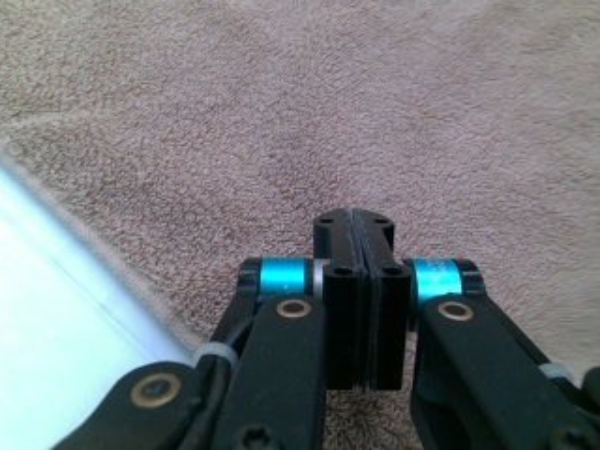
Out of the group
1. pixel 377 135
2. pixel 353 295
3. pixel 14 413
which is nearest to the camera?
pixel 353 295

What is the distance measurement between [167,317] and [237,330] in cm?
5.3

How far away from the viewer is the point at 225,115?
15.8 cm

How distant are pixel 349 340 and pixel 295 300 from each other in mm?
14

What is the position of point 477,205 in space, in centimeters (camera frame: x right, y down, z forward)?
(6.3, -0.7, 14.3)

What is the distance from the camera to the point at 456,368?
0.192ft

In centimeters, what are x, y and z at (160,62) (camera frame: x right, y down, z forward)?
(-5.8, -6.7, 17.0)

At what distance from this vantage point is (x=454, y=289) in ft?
0.26

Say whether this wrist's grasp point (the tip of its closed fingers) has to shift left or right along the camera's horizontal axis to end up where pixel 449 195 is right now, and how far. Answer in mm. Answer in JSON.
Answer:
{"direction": "right", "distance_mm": 41}

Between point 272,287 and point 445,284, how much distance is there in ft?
0.11

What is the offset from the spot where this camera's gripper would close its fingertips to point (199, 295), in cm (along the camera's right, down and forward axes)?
(-4.2, 1.3, 0.8)

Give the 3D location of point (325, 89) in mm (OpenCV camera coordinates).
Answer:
(11, -57, 169)

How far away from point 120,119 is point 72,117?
0.02 metres

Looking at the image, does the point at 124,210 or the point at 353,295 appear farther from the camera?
the point at 124,210

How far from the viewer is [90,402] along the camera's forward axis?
0.11 meters

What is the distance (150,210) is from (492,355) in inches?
4.37

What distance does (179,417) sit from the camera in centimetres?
5.2

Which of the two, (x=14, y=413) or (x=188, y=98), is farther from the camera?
(x=188, y=98)

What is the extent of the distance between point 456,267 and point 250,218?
64 mm

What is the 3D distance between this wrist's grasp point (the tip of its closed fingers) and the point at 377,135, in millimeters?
66

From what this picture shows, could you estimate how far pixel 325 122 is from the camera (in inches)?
6.34

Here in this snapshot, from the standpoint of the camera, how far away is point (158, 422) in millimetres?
52

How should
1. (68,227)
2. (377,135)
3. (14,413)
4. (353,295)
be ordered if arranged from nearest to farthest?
1. (353,295)
2. (14,413)
3. (68,227)
4. (377,135)

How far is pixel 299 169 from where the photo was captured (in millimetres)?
142

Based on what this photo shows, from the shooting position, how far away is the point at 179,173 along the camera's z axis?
14.3 centimetres

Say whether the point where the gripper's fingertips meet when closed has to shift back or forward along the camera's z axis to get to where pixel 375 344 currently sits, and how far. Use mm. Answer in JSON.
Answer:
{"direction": "back", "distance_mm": 35}

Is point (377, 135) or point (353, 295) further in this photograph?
point (377, 135)
